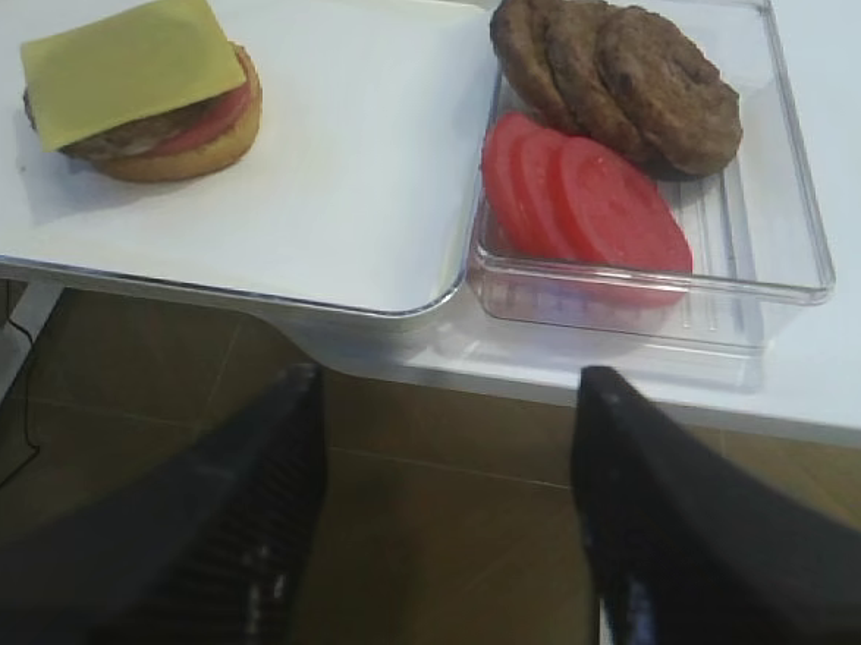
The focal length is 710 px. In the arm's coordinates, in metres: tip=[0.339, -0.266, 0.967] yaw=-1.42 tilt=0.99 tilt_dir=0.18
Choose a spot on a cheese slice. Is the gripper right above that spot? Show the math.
Cheese slice: pixel (159, 57)
Where the gripper would land: (467, 599)
Offset right in the image ≈ -0.139 m
Offset up in the image ≈ 0.219 m
Image right, in the arm's axes = (cos(yaw), sin(yaw)) = (cos(-1.42), sin(-1.42)) = (0.150, -0.989)
Image up, in the arm's axes = (-sin(yaw), cos(yaw)) = (0.989, 0.150)
Move = offset right * image right + offset up * image up = -0.139 * (0.150, -0.989) + 0.219 * (0.989, 0.150) = (0.196, 0.170) m
Target = tip + move = (0.339, -0.266) + (0.196, 0.170) = (0.535, -0.096) m
Length of the move = sqrt(0.196^2 + 0.170^2) = 0.259 m
Lined up (within 0.02 m)? 0.259 >= 0.02, so no
